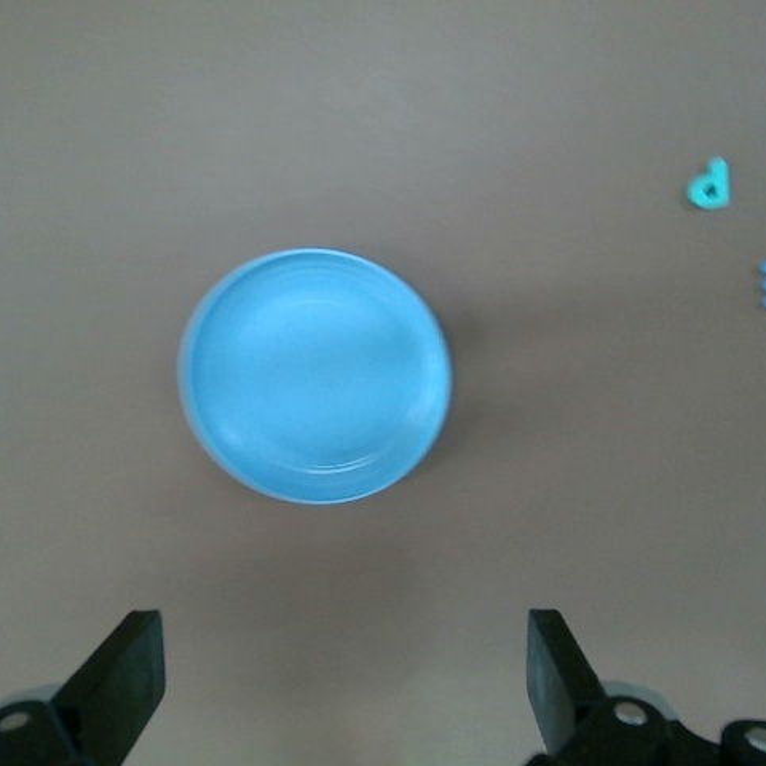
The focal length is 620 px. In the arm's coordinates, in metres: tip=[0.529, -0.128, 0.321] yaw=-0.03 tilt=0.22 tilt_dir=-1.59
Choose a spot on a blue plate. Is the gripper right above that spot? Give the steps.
Blue plate: pixel (315, 371)
Going straight down, the gripper lands at: (370, 342)
Error right in the picture: about -0.043 m
Error up in the picture: about -0.022 m
Picture right, in the arm's axes = (cos(yaw), sin(yaw)) = (cos(-0.03), sin(-0.03)) = (1.000, -0.030)
Picture up, in the arm's axes = (-sin(yaw), cos(yaw)) = (0.030, 1.000)
Move = error right * picture right + error up * picture up = -0.043 * (1.000, -0.030) + (-0.022) * (0.030, 1.000) = (-0.044, -0.021) m
New position = tip + move = (0.529, -0.128) + (-0.044, -0.021) = (0.485, -0.149) m
Length of the move = sqrt((-0.044)^2 + (-0.021)^2) = 0.049 m
Lined up (within 0.02 m)? 0.049 >= 0.02, so no
